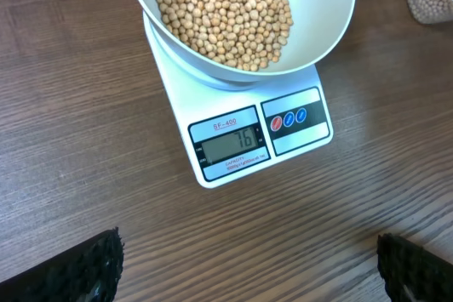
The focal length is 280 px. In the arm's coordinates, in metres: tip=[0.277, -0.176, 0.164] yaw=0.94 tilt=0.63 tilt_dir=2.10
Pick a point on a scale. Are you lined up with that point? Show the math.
Scale: pixel (251, 123)
Going straight down, the gripper lands at: (204, 204)
Error right in the image ≈ 0.039 m
Error up in the image ≈ 0.077 m
Image right, in the arm's axes = (cos(yaw), sin(yaw)) = (cos(0.94), sin(0.94)) = (0.590, 0.808)
Image up, in the arm's axes = (-sin(yaw), cos(yaw)) = (-0.808, 0.590)
Move = error right * image right + error up * image up = 0.039 * (0.590, 0.808) + 0.077 * (-0.808, 0.590) = (-0.039, 0.077) m
Goal = tip + move = (0.277, -0.176) + (-0.039, 0.077) = (0.238, -0.099) m
Length of the move = sqrt((-0.039)^2 + 0.077^2) = 0.086 m
Lined up (within 0.02 m)? 0.086 >= 0.02, so no
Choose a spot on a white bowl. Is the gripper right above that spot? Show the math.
White bowl: pixel (321, 12)
Going straight down, the gripper lands at: (204, 204)
Error right in the image ≈ 0.085 m
Error up in the image ≈ 0.166 m
Image right, in the arm's axes = (cos(yaw), sin(yaw)) = (cos(0.94), sin(0.94)) = (0.590, 0.808)
Image up, in the arm's axes = (-sin(yaw), cos(yaw)) = (-0.808, 0.590)
Move = error right * image right + error up * image up = 0.085 * (0.590, 0.808) + 0.166 * (-0.808, 0.590) = (-0.084, 0.167) m
Goal = tip + move = (0.277, -0.176) + (-0.084, 0.167) = (0.193, -0.009) m
Length of the move = sqrt((-0.084)^2 + 0.167^2) = 0.187 m
Lined up (within 0.02 m)? 0.187 >= 0.02, so no
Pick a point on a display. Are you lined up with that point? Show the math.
Display: pixel (234, 143)
Going straight down, the gripper lands at: (204, 204)
Error right in the image ≈ 0.024 m
Error up in the image ≈ 0.057 m
Image right, in the arm's axes = (cos(yaw), sin(yaw)) = (cos(0.94), sin(0.94)) = (0.590, 0.808)
Image up, in the arm's axes = (-sin(yaw), cos(yaw)) = (-0.808, 0.590)
Move = error right * image right + error up * image up = 0.024 * (0.590, 0.808) + 0.057 * (-0.808, 0.590) = (-0.032, 0.053) m
Goal = tip + move = (0.277, -0.176) + (-0.032, 0.053) = (0.245, -0.123) m
Length of the move = sqrt((-0.032)^2 + 0.053^2) = 0.062 m
Lined up (within 0.02 m)? 0.062 >= 0.02, so no
